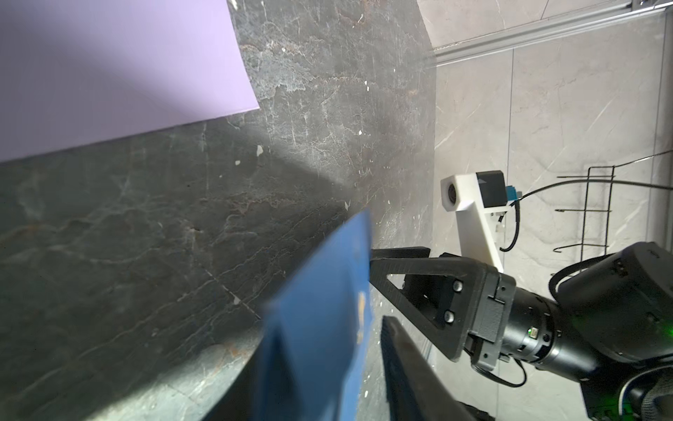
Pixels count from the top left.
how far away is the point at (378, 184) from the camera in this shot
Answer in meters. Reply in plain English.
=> Along the camera's viewing axis, the point at (378, 184) is 0.297 m out.
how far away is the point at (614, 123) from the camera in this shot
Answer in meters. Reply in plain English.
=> Along the camera's viewing axis, the point at (614, 123) is 0.526 m out.
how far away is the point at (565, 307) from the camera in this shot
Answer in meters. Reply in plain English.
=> Along the camera's viewing axis, the point at (565, 307) is 0.179 m out.
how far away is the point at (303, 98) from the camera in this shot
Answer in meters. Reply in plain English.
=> Along the camera's viewing axis, the point at (303, 98) is 0.166 m out.
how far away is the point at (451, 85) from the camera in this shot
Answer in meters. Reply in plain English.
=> Along the camera's viewing axis, the point at (451, 85) is 0.677 m out.
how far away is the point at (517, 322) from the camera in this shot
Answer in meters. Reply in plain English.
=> Along the camera's viewing axis, the point at (517, 322) is 0.179 m out.
